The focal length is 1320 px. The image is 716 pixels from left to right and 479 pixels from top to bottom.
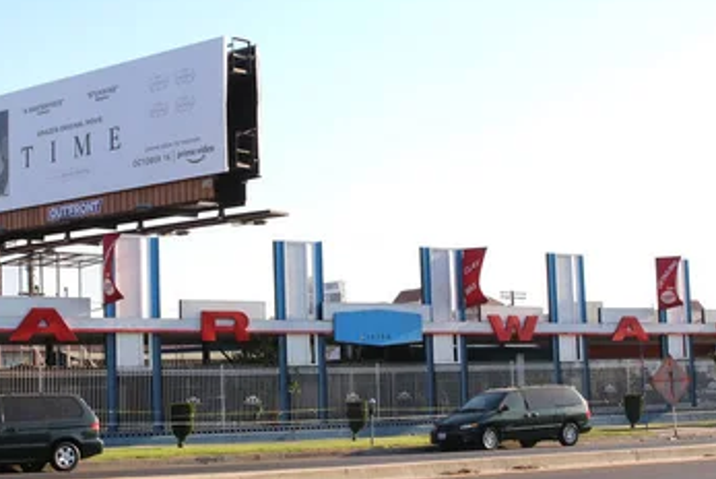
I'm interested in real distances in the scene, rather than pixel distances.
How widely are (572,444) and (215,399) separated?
1286 cm

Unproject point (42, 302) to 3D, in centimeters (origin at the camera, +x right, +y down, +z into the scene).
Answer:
(-991, 198, 4105)

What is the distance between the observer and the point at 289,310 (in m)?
46.0

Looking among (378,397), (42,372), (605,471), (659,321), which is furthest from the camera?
(659,321)

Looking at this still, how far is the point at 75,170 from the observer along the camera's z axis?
4752cm

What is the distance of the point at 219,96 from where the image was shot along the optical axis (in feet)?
145

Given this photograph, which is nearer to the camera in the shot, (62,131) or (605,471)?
(605,471)

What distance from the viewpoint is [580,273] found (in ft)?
178

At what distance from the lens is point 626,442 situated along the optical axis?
3493 cm

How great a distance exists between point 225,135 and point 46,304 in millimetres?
8138

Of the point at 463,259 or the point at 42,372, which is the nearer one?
the point at 42,372

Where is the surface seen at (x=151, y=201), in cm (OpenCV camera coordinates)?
(-716, -132, 4553)

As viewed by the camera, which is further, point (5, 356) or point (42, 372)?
point (5, 356)

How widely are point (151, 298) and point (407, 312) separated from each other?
10.1m

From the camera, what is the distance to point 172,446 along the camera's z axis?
37503mm

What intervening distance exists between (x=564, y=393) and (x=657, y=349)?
27.4 metres

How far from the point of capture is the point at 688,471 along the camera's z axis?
22346 millimetres

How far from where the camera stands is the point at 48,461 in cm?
2706

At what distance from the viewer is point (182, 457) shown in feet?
101

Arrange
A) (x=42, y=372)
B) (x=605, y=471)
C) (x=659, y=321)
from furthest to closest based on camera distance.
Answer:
(x=659, y=321)
(x=42, y=372)
(x=605, y=471)

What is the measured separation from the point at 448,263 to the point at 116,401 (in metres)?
15.0

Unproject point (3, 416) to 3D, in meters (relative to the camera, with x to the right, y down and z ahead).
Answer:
(-7.17, 3.57, 26.37)

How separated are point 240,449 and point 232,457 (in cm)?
185
